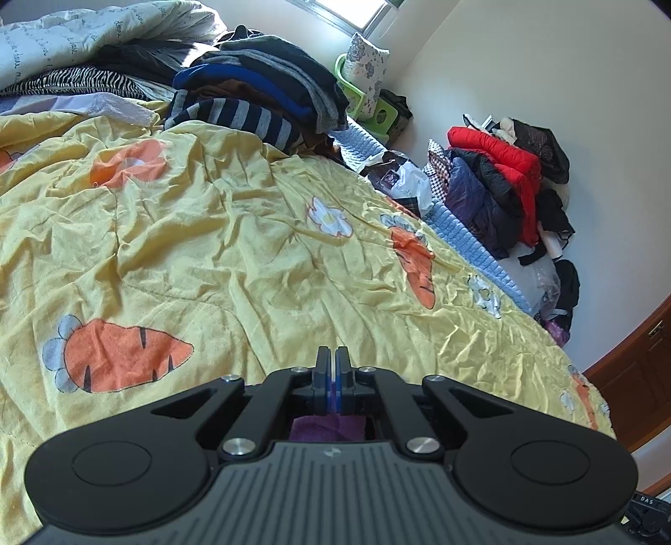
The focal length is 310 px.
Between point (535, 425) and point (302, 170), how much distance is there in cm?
43.4

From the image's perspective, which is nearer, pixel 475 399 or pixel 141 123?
pixel 475 399

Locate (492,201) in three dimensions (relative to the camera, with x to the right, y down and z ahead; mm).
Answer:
(729, -354, 1254)

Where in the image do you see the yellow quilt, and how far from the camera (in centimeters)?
(251, 234), 28.0 centimeters

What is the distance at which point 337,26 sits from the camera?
62.28 inches

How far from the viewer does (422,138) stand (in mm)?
2203

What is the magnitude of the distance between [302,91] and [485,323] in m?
0.456

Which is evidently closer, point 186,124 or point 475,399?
point 475,399

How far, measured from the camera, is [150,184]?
241mm

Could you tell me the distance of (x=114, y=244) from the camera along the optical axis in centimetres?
18.8

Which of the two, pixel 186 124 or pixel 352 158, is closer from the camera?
pixel 186 124

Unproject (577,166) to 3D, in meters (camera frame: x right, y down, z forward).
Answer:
(1.591, -0.730, 1.456)

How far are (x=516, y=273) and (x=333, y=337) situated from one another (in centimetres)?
148.7

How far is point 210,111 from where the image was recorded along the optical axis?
0.360 metres

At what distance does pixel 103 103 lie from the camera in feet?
0.941

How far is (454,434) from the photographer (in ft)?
0.214

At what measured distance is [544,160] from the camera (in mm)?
1217

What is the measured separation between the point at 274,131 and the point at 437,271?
325mm
